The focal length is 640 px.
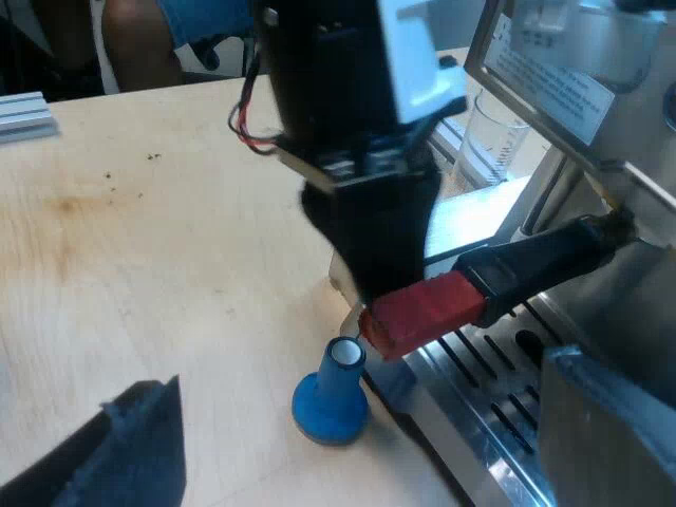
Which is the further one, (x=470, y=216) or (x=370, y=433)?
(x=470, y=216)

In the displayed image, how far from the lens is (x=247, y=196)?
22.33 inches

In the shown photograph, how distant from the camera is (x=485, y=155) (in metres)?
0.541

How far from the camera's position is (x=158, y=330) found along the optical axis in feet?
1.491

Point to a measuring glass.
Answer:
(496, 137)

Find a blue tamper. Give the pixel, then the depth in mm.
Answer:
(333, 396), 400 mm

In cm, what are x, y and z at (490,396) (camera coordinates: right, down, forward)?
(8.8, 8.1, 39.8)

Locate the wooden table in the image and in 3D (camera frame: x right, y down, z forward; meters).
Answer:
(158, 232), at (-0.151, -0.026, 0.518)

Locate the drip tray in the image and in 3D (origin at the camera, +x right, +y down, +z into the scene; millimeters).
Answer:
(496,370), at (95, 67, 413)

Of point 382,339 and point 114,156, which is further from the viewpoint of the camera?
point 114,156

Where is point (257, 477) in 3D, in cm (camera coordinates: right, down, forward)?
(-5.5, 12.9, 39.4)

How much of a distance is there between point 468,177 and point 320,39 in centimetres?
37.6

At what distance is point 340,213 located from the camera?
0.719 feet

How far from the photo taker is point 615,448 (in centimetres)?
8.5

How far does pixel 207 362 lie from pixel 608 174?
0.946 feet

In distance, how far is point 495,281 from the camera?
26.2cm

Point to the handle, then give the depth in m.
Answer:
(549, 259), 0.278 m

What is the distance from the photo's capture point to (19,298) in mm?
452

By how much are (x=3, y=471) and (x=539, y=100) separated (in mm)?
349

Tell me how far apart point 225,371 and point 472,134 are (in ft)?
0.917

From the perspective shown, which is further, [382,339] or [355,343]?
[355,343]

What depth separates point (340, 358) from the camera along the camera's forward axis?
1.253ft
